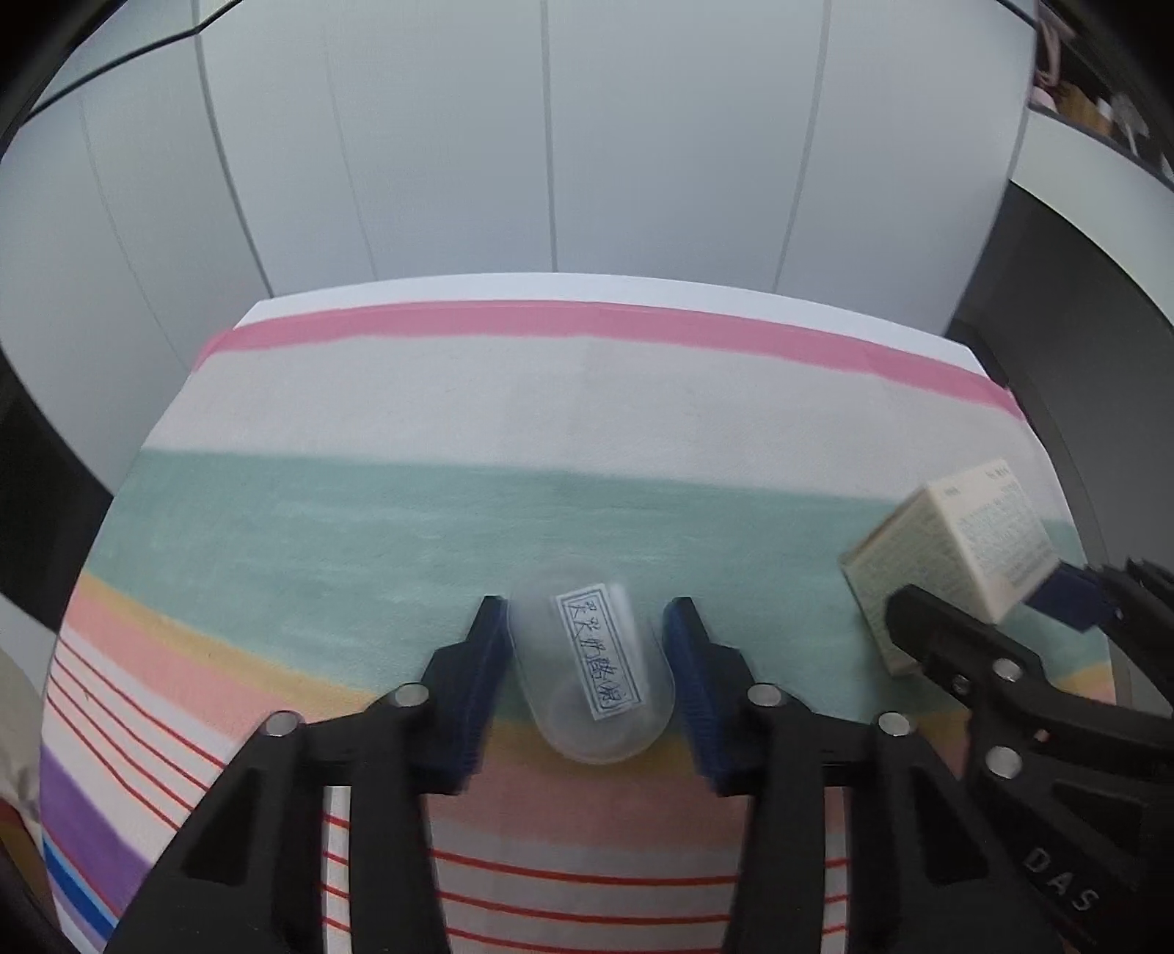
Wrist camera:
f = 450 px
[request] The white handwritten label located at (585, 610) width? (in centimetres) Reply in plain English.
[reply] The white handwritten label located at (585, 610) is approximately 1.2 centimetres in width.
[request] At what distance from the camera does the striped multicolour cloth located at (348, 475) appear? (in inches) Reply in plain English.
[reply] Measured from the camera, the striped multicolour cloth located at (348, 475) is 6.3 inches away.
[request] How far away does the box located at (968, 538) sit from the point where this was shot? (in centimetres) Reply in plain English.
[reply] Looking through the camera, the box located at (968, 538) is about 8.5 centimetres away.
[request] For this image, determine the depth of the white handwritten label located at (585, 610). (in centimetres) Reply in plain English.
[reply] The white handwritten label located at (585, 610) has a depth from the camera of 11.6 centimetres.
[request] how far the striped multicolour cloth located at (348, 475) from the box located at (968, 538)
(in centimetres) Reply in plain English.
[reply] The box located at (968, 538) lies at a distance from the striped multicolour cloth located at (348, 475) of about 20.7 centimetres.
